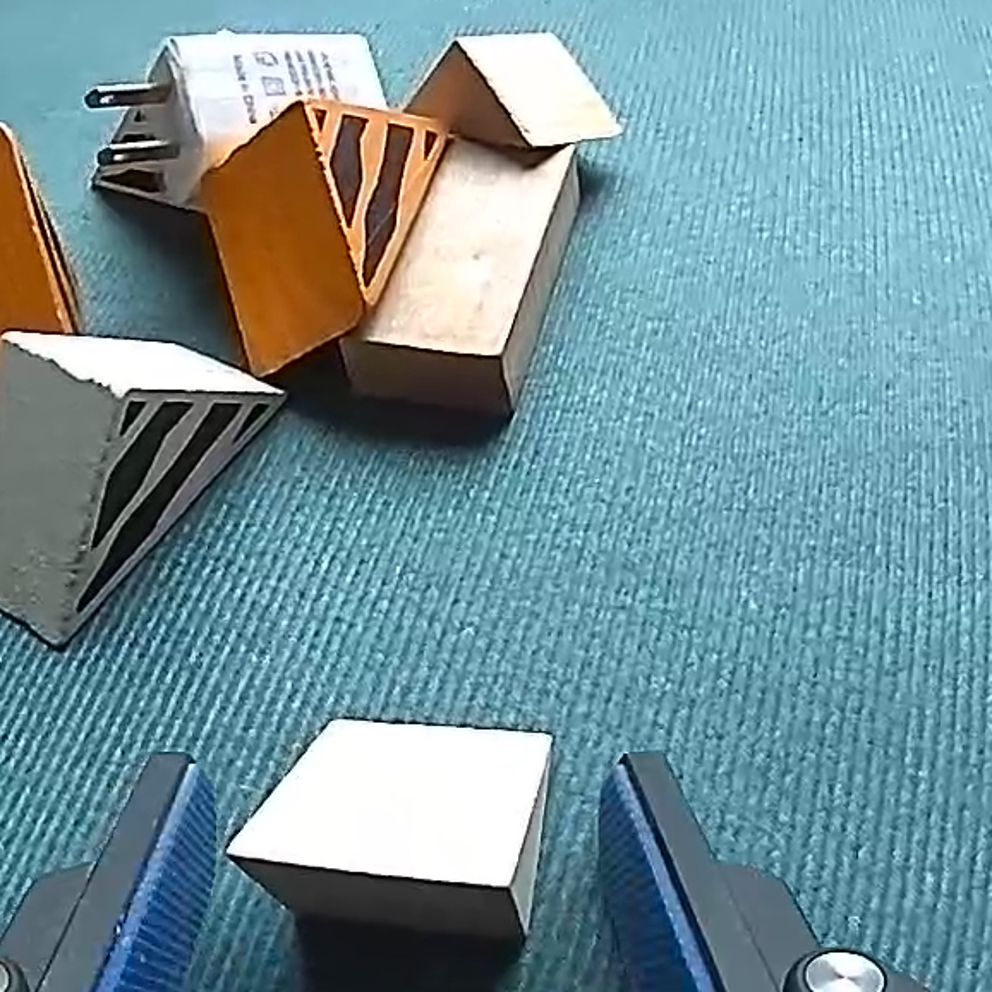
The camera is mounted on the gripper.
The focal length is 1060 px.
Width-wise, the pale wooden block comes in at 30 mm.
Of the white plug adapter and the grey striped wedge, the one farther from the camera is the white plug adapter.
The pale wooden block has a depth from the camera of 108 mm.
